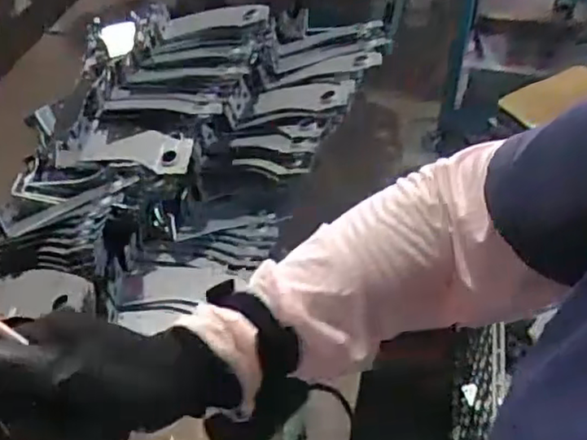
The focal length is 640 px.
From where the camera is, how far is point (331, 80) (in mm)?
889

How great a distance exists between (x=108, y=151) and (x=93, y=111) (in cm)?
6.9

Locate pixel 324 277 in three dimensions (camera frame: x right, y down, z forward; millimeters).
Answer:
(18, 35, 391)

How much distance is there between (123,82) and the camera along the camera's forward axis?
0.894m

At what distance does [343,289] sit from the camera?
1.284 feet

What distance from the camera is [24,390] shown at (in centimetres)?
30.7

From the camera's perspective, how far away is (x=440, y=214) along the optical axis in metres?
0.412

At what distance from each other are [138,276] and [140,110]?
9.10 inches

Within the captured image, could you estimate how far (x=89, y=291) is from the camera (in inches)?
27.72

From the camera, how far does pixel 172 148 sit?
0.839 meters

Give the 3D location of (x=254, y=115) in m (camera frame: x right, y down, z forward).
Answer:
(-0.055, -0.146, 0.883)

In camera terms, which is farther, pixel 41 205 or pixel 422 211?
pixel 41 205

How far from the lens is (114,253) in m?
0.812

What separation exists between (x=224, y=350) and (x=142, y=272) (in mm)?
499

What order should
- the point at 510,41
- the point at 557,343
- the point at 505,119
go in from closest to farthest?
1. the point at 557,343
2. the point at 505,119
3. the point at 510,41

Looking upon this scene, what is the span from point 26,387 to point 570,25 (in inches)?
89.00

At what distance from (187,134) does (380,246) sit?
0.515 meters

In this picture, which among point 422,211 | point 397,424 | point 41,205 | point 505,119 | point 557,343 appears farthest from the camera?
point 505,119

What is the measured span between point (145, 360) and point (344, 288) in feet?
0.422

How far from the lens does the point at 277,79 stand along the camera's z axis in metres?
0.919

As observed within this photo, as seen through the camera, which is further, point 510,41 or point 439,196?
point 510,41

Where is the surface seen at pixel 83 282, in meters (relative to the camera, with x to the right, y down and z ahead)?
(-0.242, 0.072, 0.717)

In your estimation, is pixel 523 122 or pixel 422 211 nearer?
pixel 422 211
